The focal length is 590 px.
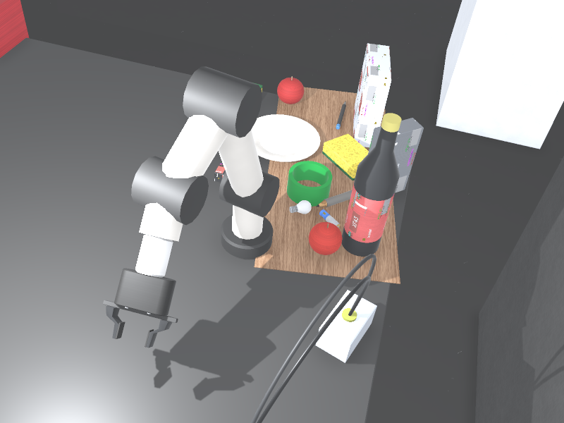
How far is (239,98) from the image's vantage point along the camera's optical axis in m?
0.77

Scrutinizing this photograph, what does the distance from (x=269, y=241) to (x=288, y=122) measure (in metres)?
0.41

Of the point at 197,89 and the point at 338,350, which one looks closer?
the point at 197,89

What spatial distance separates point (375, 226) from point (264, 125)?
452 millimetres

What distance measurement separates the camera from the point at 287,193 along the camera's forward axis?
125.3cm

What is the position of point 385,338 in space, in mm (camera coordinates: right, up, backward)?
(319, -389, -1799)

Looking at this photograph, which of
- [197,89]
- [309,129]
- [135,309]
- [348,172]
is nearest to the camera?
[197,89]

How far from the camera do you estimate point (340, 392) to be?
3.067 ft

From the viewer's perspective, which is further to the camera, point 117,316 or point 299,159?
point 299,159

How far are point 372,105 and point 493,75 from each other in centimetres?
131.7

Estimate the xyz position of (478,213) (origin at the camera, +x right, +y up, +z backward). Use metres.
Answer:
(0.752, -0.007, -2.244)

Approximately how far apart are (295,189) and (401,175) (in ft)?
0.76

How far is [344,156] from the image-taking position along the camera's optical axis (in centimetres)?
131.6

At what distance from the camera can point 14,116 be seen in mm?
1370

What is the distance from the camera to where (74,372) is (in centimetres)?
92.0

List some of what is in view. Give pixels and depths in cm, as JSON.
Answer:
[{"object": "plate", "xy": [285, 138], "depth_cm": 139.0}, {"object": "marker", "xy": [335, 199], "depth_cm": 123.4}, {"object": "sponge", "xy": [345, 154], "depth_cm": 132.1}]

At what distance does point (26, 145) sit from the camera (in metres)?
1.30

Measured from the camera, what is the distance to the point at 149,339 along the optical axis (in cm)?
83.3
